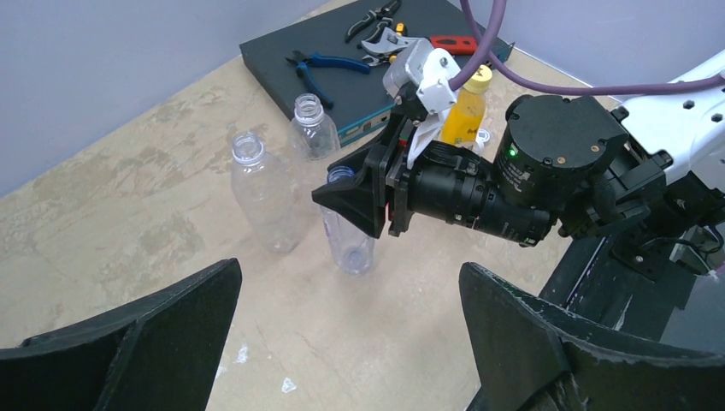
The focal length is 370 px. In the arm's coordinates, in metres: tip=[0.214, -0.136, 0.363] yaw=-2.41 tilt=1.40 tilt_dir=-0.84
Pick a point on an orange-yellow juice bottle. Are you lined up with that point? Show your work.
Orange-yellow juice bottle: at (459, 132)
Where the gripper would land, going straight down: (355, 382)
Error right in the image ≈ 0.126 m
Error up in the image ≈ 0.270 m
Image right, in the arm's axes = (cos(yaw), sin(yaw)) = (cos(-2.41), sin(-2.41)) = (-0.744, -0.668)
Image up, in the arm's axes = (-sin(yaw), cos(yaw)) = (0.668, -0.744)
Move = error right · image right + error up · image up = 0.126 · (-0.744, -0.668) + 0.270 · (0.668, -0.744) = (0.087, -0.285) m
Goal = tip + move = (0.214, -0.136) + (0.087, -0.285) = (0.301, -0.421) m
Distance to move = √(0.087² + (-0.285)²) = 0.298 m
Lined up (within 0.02 m)? 0.298 ≥ 0.02, so no
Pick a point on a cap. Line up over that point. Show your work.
Cap: at (481, 81)
Where the gripper would land, going straight down: (355, 382)
Error right in the image ≈ 0.137 m
Error up in the image ≈ 0.280 m
Image right, in the arm's axes = (cos(yaw), sin(yaw)) = (cos(-2.41), sin(-2.41)) = (-0.744, -0.668)
Image up, in the arm's axes = (-sin(yaw), cos(yaw)) = (0.668, -0.744)
Move = error right · image right + error up · image up = 0.137 · (-0.744, -0.668) + 0.280 · (0.668, -0.744) = (0.085, -0.300) m
Goal = tip + move = (0.214, -0.136) + (0.085, -0.300) = (0.299, -0.436) m
Distance to move = √(0.085² + (-0.300)²) = 0.312 m
Lined up before moving (within 0.02 m)? 0.312 ≥ 0.02, so no
